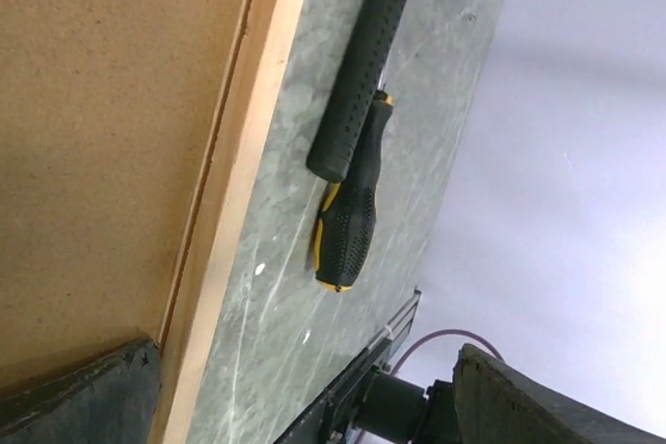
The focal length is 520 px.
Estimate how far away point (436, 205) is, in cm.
65.9
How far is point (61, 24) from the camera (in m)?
0.10
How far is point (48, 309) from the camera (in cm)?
11.6
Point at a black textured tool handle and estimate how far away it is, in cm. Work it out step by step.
Position in the image: (328, 160)
Endpoints: (336, 80), (373, 93)
Apparent span = √((373 − 336)² + (93 − 80)²) = 39 px
Actual span ≈ 1.8 cm
Depth = focal length × actual span / apparent span = 520 × 1.8 / 39 = 24.0 cm
